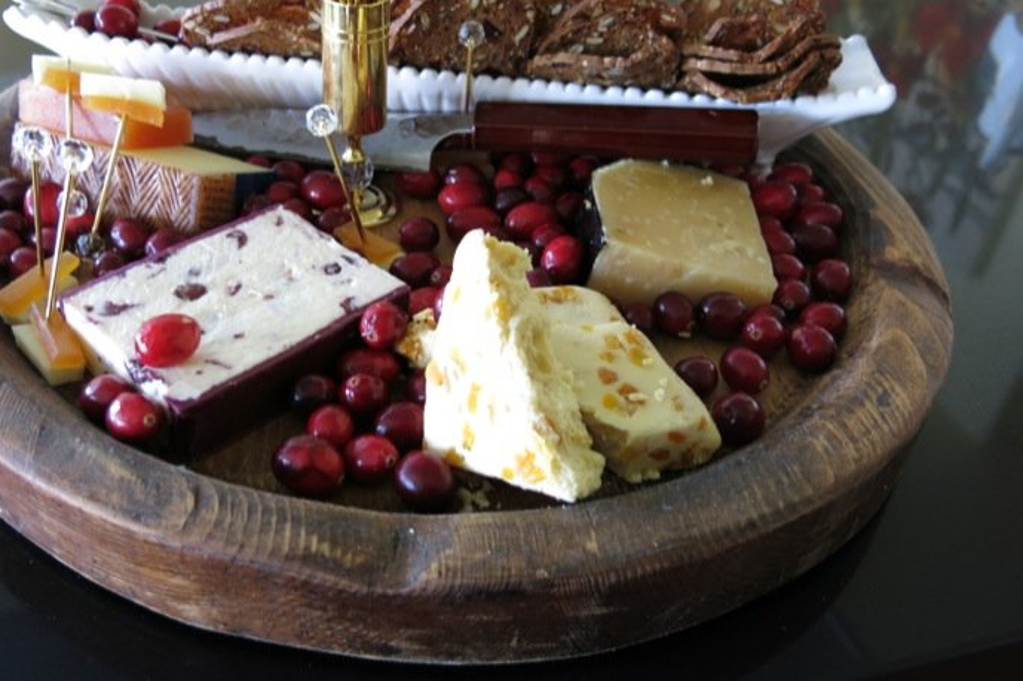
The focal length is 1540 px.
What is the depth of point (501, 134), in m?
0.60
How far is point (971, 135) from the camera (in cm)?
75.3
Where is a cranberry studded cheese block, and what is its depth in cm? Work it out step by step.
Position in the image: (238, 315)
Edges: (101, 359), (392, 276)
Apparent span = √((392 − 101)² + (359 − 276)²) = 303 px
True span ≈ 9.9 cm
Distance from the camera = focal length × true span ÷ apparent span = 1540 × 9.9 ÷ 303 = 50.3 cm
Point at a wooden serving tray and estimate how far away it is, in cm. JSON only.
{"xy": [416, 557], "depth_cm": 42.9}
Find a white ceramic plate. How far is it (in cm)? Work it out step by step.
Position in the image: (413, 83)
Edges: (5, 17), (888, 106)
Apparent span = √((888 − 5)² + (106 − 17)²) = 887 px
True span ≈ 35.4 cm
Distance from the camera = focal length × true span ÷ apparent span = 1540 × 35.4 ÷ 887 = 61.5 cm
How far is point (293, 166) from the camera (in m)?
0.61
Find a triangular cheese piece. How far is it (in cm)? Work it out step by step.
Position in the image: (505, 382)
Edges: (463, 239), (541, 491)
Apparent span = √((541 − 463)² + (491 − 239)²) = 264 px
True span ≈ 7.9 cm
Distance from the camera = focal length × true span ÷ apparent span = 1540 × 7.9 ÷ 264 = 46.1 cm
